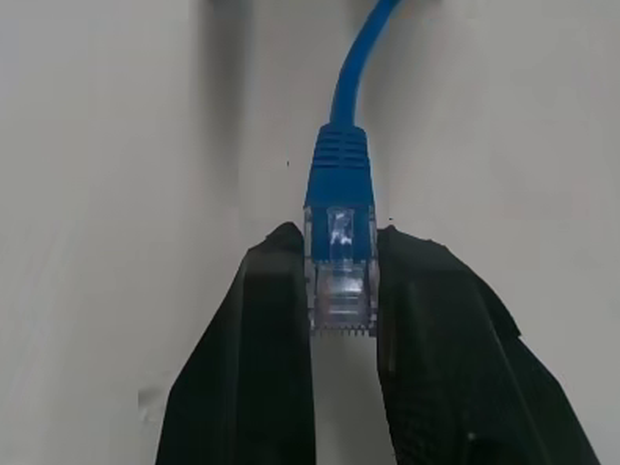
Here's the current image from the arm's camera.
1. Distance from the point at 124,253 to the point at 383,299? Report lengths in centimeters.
9 centimeters
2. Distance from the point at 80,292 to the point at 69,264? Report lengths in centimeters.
1 centimeter
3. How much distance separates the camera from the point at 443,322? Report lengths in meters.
0.07 meters
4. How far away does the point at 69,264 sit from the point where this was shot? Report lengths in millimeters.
157 millimeters
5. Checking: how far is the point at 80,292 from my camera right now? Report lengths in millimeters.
153 millimeters
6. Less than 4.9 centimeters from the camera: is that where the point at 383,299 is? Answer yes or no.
no
